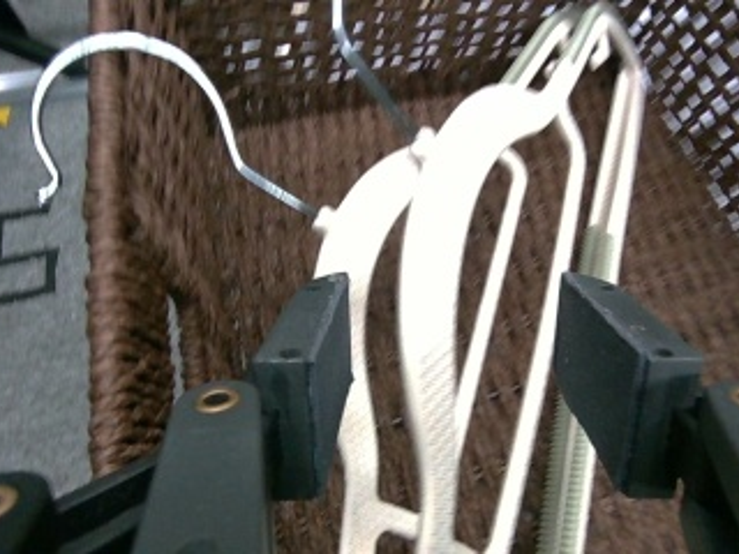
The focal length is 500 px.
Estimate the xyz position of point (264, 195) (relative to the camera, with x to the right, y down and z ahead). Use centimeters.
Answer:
(-5.0, -4.0, 25.0)

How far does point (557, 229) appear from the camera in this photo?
24.2 centimetres

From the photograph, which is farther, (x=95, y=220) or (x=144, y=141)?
(x=144, y=141)

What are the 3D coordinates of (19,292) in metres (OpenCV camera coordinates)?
(-0.539, 0.023, 0.825)

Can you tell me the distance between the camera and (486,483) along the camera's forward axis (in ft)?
0.643

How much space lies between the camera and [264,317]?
8.78 inches

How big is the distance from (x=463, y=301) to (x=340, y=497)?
0.097 metres

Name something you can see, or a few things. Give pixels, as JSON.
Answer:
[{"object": "cream hanger", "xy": [435, 231]}]

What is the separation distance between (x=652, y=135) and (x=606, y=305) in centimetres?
23.2

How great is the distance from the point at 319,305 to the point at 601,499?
6.40 inches

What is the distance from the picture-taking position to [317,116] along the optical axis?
0.891ft

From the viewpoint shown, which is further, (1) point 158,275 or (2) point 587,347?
(1) point 158,275

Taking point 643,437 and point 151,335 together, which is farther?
point 151,335

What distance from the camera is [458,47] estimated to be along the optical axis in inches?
10.58

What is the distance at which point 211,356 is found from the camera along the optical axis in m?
0.170

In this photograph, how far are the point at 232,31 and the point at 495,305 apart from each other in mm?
176

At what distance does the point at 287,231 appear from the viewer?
24.1 cm

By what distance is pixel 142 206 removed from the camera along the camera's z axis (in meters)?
0.130
